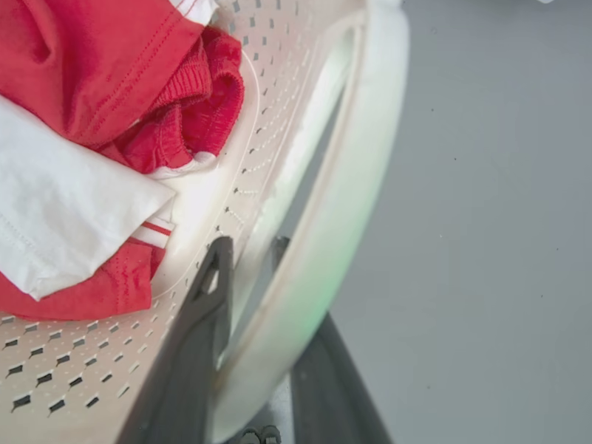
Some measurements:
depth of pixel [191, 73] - 20.0 cm
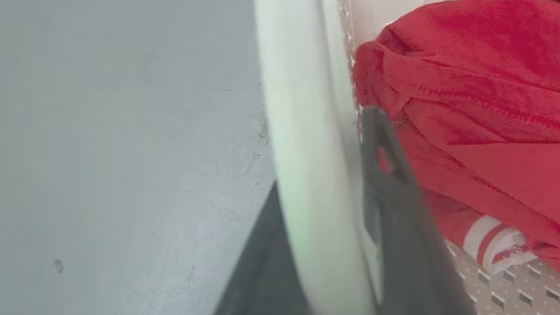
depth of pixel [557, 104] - 17.6 cm
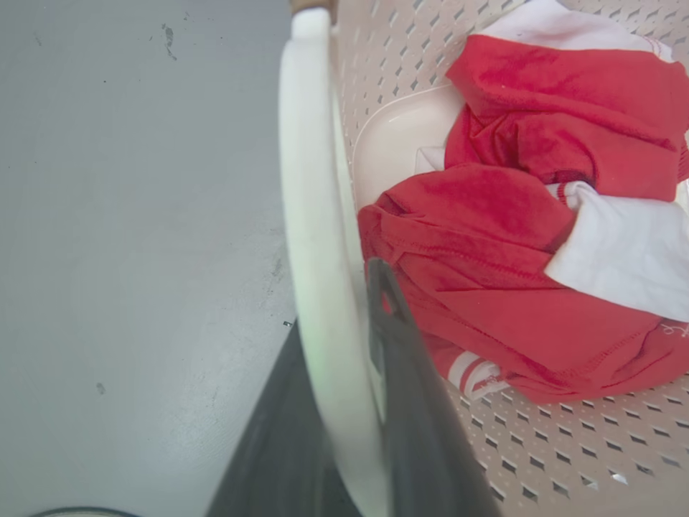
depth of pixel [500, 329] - 22.4 cm
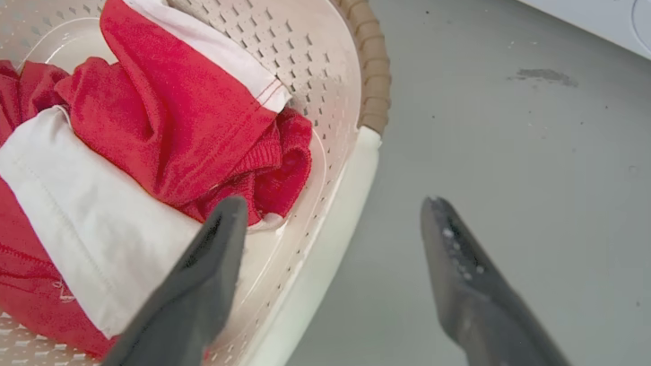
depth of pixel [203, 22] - 29.6 cm
